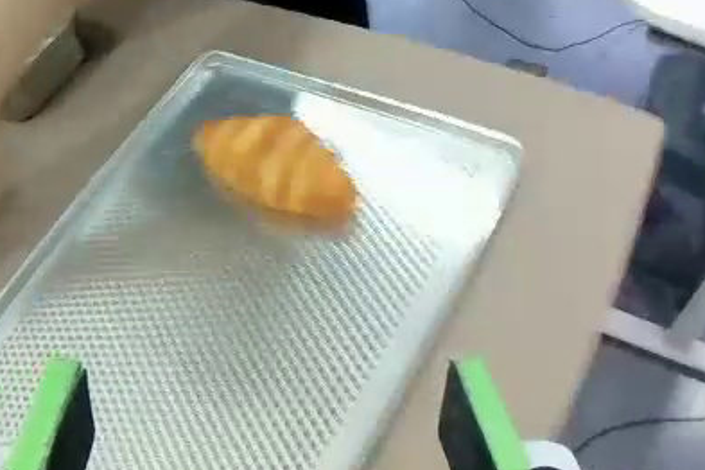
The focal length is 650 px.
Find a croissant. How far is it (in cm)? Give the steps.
Location: (275, 162)
Endpoints: (260, 209), (296, 121)
Size in the image = √((296 − 260)² + (209 − 121)²) = 95 px
Actual size ≈ 6.9 cm
Depth = focal length × actual size ÷ size in the image = 650 × 6.9 ÷ 95 = 47.2 cm
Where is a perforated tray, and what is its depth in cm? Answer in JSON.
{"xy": [210, 359], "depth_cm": 42.8}
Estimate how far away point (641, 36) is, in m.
1.64
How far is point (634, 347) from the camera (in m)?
1.15
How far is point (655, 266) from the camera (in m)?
1.20
